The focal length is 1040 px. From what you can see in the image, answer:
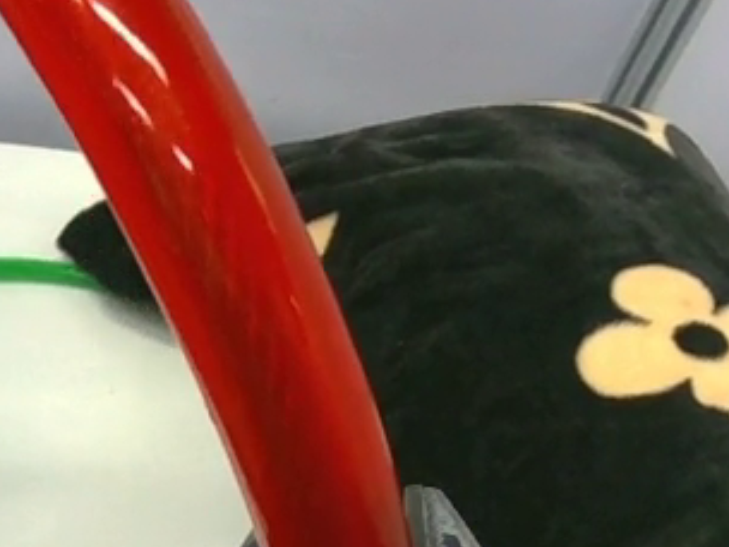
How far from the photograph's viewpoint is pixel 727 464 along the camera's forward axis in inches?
16.43

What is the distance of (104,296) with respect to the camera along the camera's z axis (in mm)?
663

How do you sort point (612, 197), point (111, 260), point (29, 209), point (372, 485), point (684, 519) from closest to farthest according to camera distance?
1. point (372, 485)
2. point (684, 519)
3. point (612, 197)
4. point (111, 260)
5. point (29, 209)

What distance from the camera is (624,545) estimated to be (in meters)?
0.407

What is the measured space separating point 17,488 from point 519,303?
0.277 m

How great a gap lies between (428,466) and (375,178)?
0.546ft

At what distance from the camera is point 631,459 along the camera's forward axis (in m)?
0.427

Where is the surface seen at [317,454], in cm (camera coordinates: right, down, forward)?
(-0.4, 1.5, 8.5)

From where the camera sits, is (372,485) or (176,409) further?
(176,409)

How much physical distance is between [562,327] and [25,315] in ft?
1.096

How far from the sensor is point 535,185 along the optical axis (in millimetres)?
545

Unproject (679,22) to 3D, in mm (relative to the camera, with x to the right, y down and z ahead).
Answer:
(245, -192, 825)

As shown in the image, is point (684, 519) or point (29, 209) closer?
point (684, 519)

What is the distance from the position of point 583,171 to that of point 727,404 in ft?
0.548

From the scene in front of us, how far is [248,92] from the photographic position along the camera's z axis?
2.665 feet

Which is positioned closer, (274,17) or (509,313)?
(509,313)

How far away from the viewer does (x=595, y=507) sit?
1.383ft

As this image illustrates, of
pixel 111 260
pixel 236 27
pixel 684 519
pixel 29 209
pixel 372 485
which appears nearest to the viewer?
pixel 372 485

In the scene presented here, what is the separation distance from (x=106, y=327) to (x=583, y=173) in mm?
302

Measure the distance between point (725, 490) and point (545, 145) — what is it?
0.237m

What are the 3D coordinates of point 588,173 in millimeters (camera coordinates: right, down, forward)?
(119, -51, 557)

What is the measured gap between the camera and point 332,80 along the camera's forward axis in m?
0.822

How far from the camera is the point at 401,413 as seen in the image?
502mm
